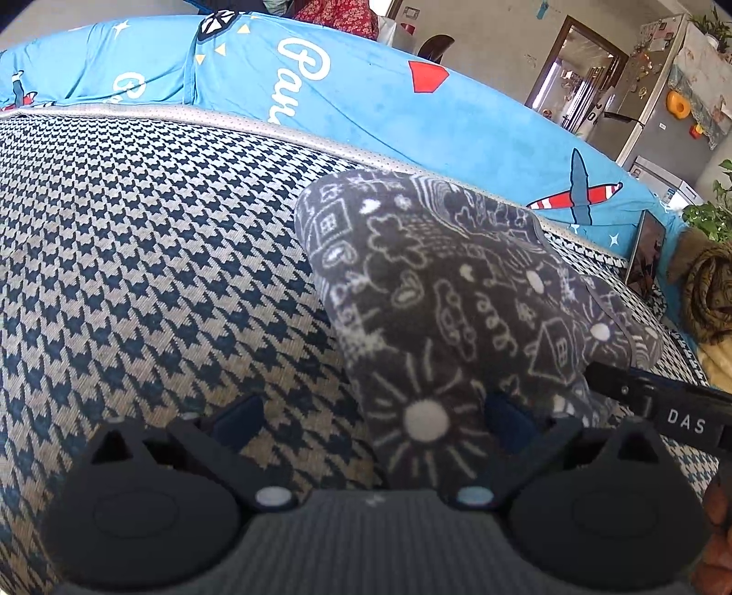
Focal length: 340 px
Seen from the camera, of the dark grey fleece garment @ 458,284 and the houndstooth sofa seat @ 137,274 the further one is the houndstooth sofa seat.
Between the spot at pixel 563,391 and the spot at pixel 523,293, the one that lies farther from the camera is the spot at pixel 523,293.
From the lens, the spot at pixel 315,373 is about 0.18 meters away.
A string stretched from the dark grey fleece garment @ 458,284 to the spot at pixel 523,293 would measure 0.05 meters.
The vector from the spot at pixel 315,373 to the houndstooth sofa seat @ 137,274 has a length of 0.14 meters.
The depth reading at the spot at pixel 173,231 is 0.23 meters.
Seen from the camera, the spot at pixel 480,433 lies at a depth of 0.12 meters.
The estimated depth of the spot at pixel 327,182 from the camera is 0.20 meters.
